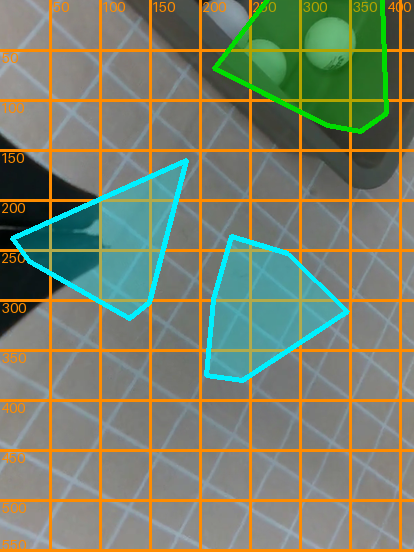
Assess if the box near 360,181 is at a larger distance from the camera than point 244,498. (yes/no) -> No.
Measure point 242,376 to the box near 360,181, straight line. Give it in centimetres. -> 18.0
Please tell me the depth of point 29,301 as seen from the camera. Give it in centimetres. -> 8.9
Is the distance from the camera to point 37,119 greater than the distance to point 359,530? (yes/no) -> No.
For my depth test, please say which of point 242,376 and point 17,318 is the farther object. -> point 242,376
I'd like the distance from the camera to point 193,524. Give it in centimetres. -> 48.5
